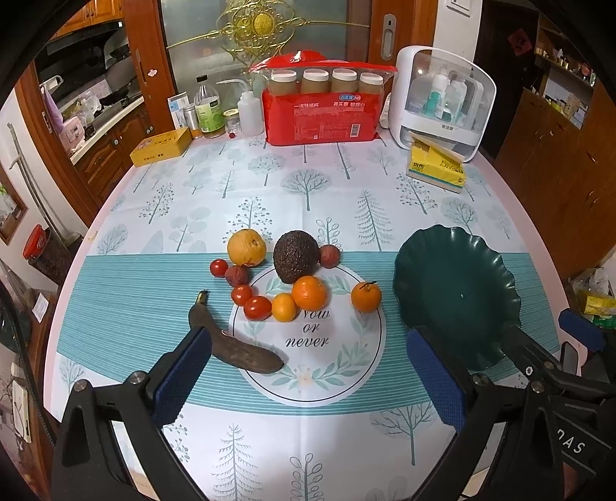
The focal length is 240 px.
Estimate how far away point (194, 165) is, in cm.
49.9
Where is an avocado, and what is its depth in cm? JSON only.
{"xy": [296, 249], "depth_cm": 29.3}
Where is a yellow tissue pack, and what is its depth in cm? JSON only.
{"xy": [431, 166], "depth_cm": 41.8}
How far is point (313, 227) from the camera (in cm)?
37.9
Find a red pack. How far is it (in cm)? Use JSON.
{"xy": [322, 117], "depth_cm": 46.2}
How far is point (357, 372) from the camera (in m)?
0.254
